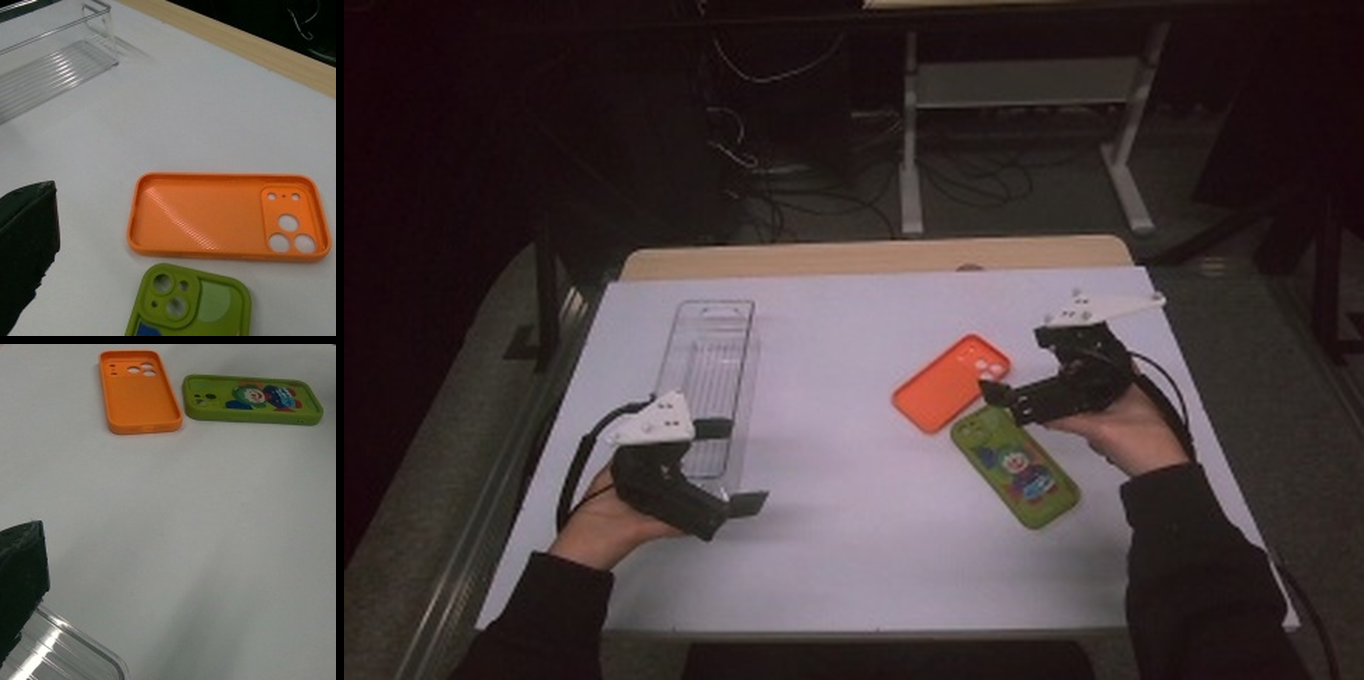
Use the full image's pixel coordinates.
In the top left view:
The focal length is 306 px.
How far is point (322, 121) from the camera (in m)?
0.317
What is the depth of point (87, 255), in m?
0.234
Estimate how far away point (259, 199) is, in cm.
25.8
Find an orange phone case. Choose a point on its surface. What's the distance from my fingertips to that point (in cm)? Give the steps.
Where the fingertips would meet: at (200, 185), depth: about 11.2 cm
Orange phone case: at (228, 216), depth: about 24.9 cm
Ahead = object depth - fingertip depth = 24.9 - 11.2 = 13.7 cm
Right of the fingertips: about 3.4 cm
Down from the fingertips: about 3.3 cm
Total distance = sqrt(ahead^2 + right^2 + down^2) = sqrt(13.7^2 + 3.4^2 + 3.3^2) = 14.5 cm
